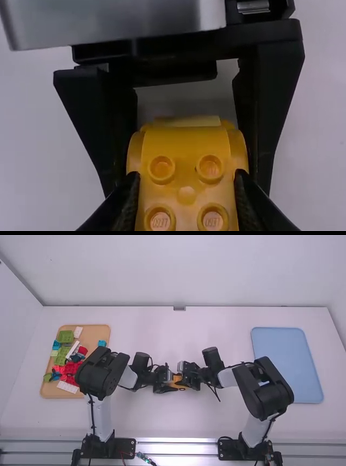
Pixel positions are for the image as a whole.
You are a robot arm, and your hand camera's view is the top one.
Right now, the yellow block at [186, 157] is 0.011 meters from the gripper tips.
